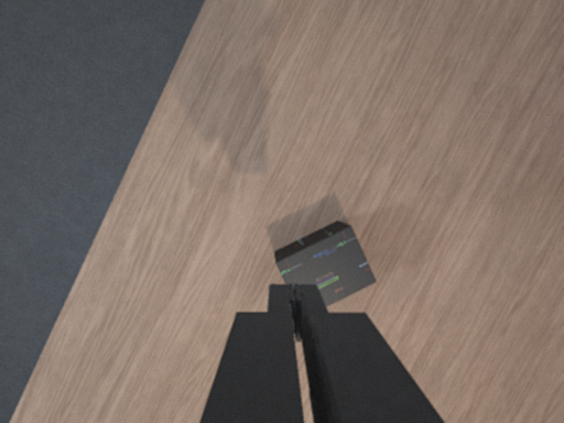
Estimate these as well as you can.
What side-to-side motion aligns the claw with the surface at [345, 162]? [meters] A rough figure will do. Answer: 0.06 m to the right
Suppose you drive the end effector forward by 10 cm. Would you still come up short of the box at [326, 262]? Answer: no
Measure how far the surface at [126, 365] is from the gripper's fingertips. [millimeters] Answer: 244 mm
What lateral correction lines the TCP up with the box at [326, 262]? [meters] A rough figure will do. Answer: 0.04 m to the right
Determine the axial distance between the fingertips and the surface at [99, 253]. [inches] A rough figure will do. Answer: 5 in
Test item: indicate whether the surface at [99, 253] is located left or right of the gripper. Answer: left
